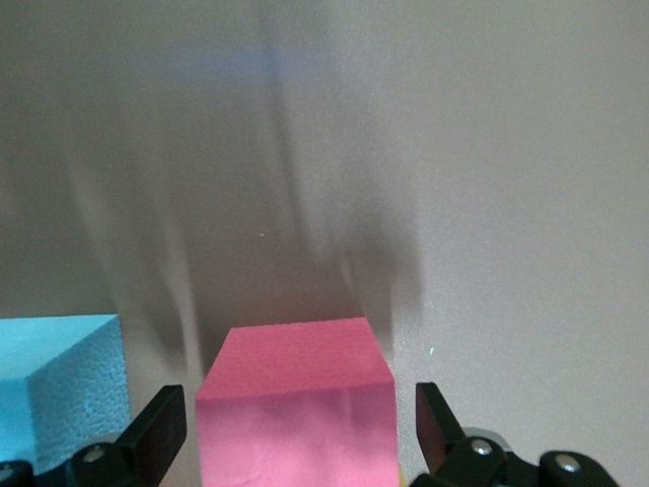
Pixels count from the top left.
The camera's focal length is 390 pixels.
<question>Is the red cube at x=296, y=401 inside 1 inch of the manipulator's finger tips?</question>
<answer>no</answer>
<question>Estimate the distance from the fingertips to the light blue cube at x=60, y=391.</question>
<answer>Estimated at 8.5 centimeters.</answer>
